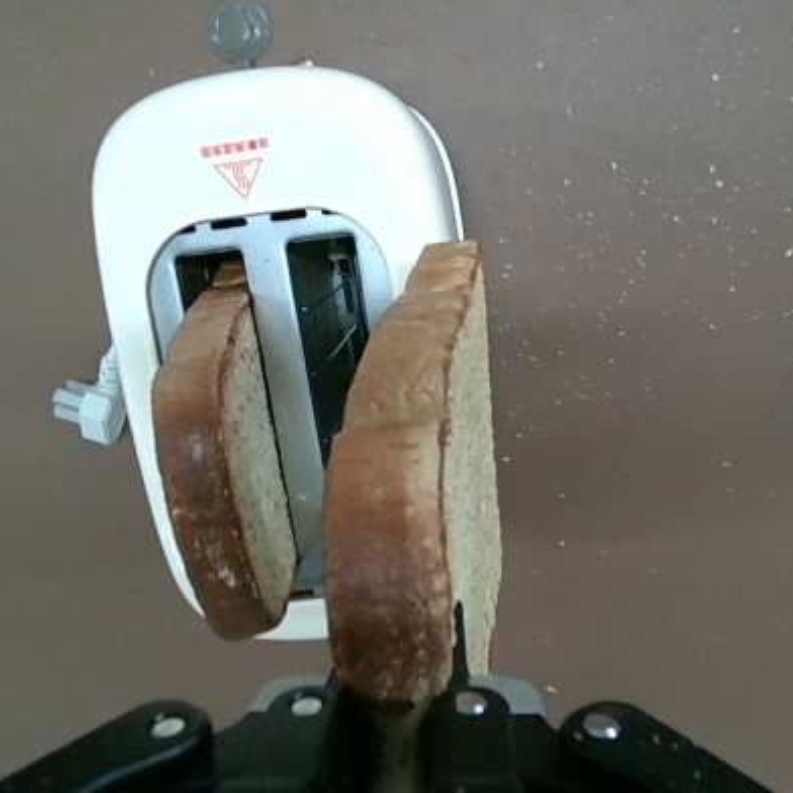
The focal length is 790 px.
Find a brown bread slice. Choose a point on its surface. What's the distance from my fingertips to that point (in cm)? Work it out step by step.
Where the fingertips would meet: at (408, 644), depth ≈ 16.4 cm
Brown bread slice: at (215, 435), depth ≈ 22.3 cm
Ahead = object depth - fingertip depth = 22.3 - 16.4 = 5.9 cm
Right of the fingertips ≈ -5.9 cm
Down from the fingertips ≈ -3.7 cm
Straight-line distance = √(ahead² + right² + down²) = √(5.9² + (-5.9)² + (-3.7)²) = 9.1 cm
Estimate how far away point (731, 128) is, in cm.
42.4
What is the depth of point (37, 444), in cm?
46.3
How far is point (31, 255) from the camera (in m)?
0.439
